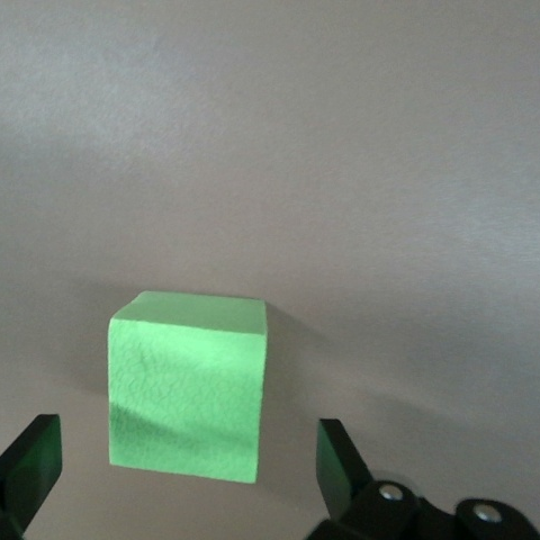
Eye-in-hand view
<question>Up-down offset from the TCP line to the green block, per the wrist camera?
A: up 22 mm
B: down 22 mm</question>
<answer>A</answer>
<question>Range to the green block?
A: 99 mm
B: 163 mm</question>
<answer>B</answer>
